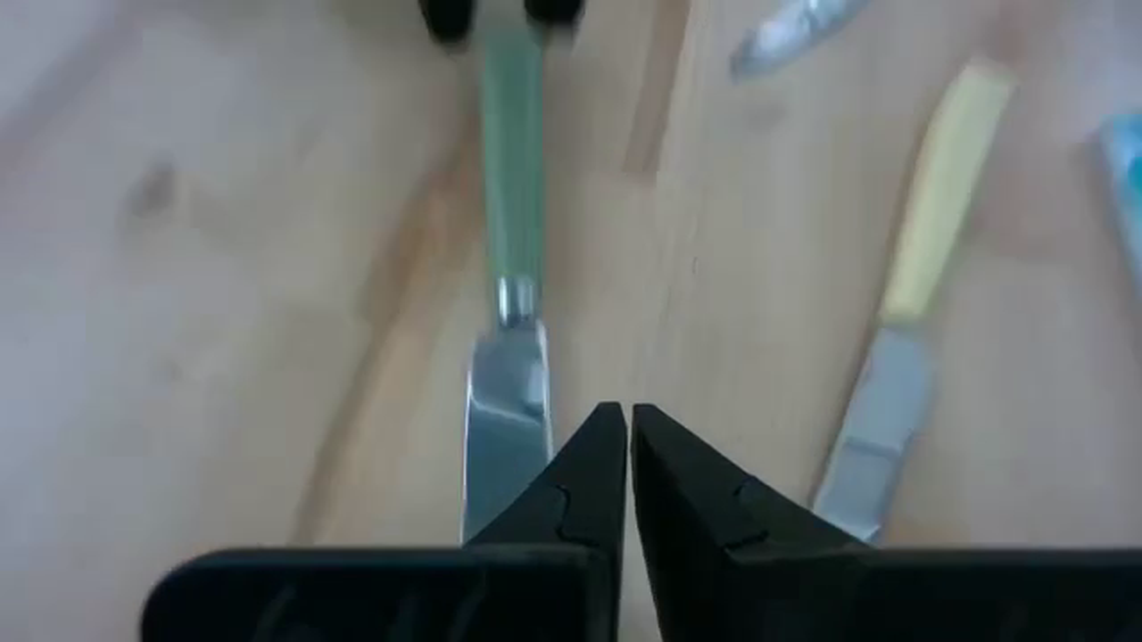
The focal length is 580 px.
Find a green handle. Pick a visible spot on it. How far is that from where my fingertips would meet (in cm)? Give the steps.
Where the fingertips would meet: at (629, 427), depth ~ 11.0 cm
Green handle: at (513, 54), depth ~ 18.1 cm
Forward = object depth - fingertip depth = 18.1 - 11.0 = 7.1 cm
Right of the fingertips ~ -3.0 cm
Down from the fingertips ~ -10.5 cm
Distance = sqrt(forward**2 + right**2 + down**2) = sqrt(7.1**2 + (-3.0)**2 + (-10.5)**2) = 13.0 cm
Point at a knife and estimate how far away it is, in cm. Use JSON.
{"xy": [889, 402], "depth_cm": 14.4}
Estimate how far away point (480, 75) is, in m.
0.18
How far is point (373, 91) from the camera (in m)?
0.17
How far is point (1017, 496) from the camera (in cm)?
13.9
